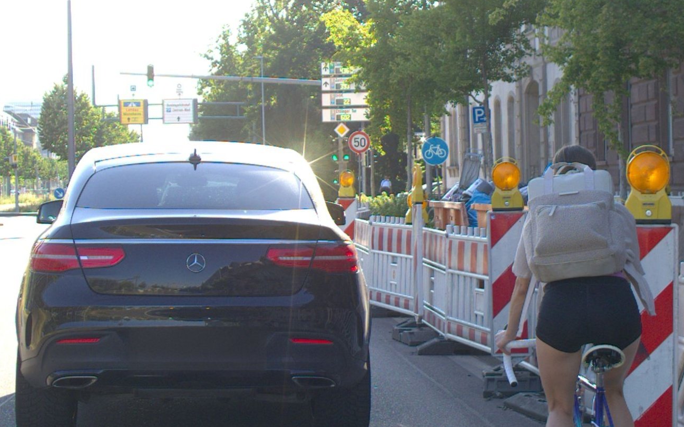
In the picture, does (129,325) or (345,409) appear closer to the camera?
(129,325)

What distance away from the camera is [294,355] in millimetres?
9327

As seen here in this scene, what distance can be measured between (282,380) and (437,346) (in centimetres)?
684

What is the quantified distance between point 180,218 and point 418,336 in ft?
24.8

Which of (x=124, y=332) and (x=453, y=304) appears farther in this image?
(x=453, y=304)

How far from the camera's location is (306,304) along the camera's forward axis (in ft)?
30.6

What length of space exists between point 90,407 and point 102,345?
3.32ft

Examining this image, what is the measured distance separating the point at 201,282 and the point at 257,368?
0.52m

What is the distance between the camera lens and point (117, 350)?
30.2 ft

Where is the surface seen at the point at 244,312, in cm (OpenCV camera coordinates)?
(-50, 51, 929)

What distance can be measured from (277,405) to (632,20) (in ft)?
48.9

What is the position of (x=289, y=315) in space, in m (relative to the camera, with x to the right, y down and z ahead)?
(-0.27, 0.52, 9.22)

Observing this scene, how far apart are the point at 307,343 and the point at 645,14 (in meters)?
16.4

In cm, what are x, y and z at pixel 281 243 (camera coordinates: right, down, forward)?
(-32, 15, 944)

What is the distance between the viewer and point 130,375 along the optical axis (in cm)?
925

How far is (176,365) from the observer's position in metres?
9.34

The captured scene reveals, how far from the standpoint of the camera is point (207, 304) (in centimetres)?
896

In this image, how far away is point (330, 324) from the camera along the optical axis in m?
9.38

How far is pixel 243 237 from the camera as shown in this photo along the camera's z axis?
368 inches

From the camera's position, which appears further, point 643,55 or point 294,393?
point 643,55

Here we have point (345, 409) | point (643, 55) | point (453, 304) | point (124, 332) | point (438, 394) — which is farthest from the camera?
point (643, 55)

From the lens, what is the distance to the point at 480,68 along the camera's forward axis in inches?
1435

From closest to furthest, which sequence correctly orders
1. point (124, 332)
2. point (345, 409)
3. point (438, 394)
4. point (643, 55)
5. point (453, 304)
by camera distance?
point (124, 332), point (345, 409), point (438, 394), point (453, 304), point (643, 55)
